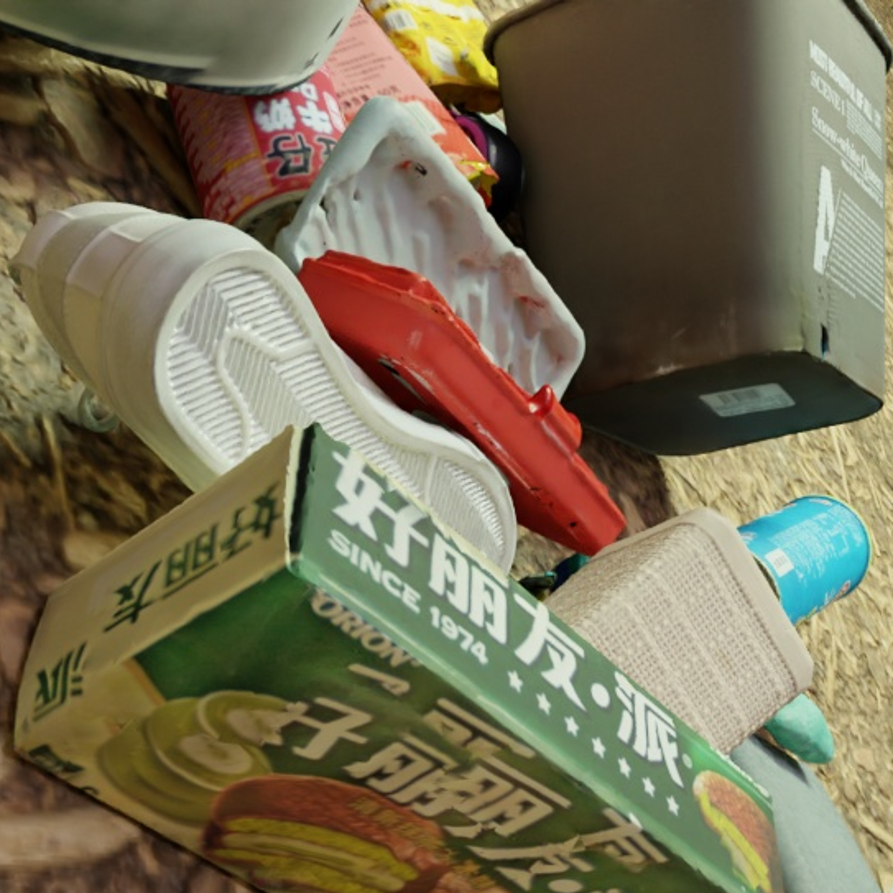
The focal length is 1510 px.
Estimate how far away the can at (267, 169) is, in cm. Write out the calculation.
Edges: (173, 120), (345, 120)
Physical size ≈ 7.0 cm
Size in the image = 345 − 173 = 172 px
Depth = focal length × physical size ÷ size in the image = 1510 × 7.0 ÷ 172 = 61.5 cm
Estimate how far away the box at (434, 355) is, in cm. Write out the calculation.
Edges: (330, 152), (611, 543)
Physical size ≈ 19.9 cm
Size in the image = √((611 − 330)² + (543 − 152)²) = 481 px
Depth = focal length × physical size ÷ size in the image = 1510 × 19.9 ÷ 481 = 62.5 cm
